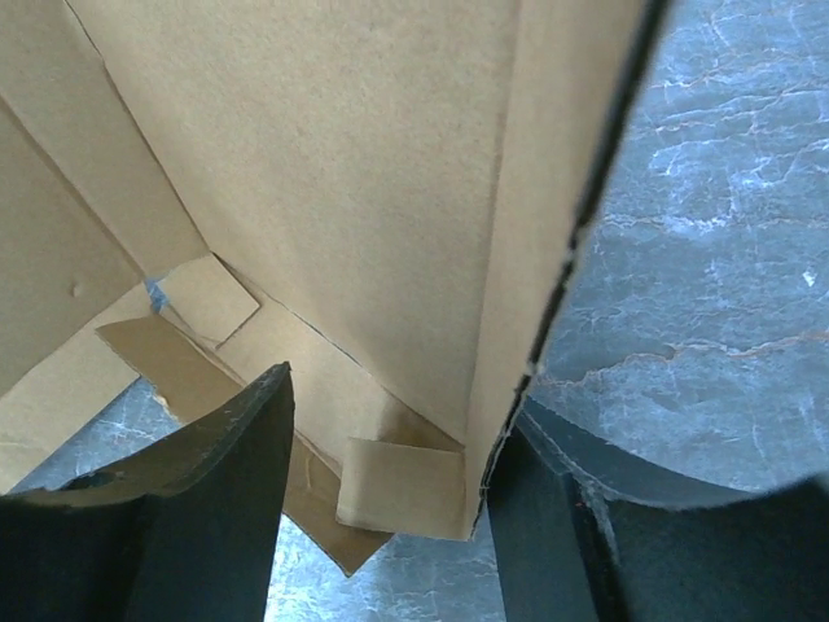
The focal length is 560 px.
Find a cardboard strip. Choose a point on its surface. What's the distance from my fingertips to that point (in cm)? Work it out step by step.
Where the fingertips would meet: pixel (382, 375), depth ≈ 15.0 cm
Cardboard strip: pixel (400, 495), depth ≈ 15.1 cm
Forward = object depth - fingertip depth = 15.1 - 15.0 = 0.1 cm
Right of the fingertips ≈ 0.5 cm
Down from the fingertips ≈ 3.3 cm
Total distance = sqrt(forward^2 + right^2 + down^2) = sqrt(0.1^2 + 0.5^2 + 3.3^2) = 3.3 cm
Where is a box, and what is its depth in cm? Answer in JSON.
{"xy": [328, 161], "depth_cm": 10.7}
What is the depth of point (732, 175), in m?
0.199
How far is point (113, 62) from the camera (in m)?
0.144
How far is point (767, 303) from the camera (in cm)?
18.3
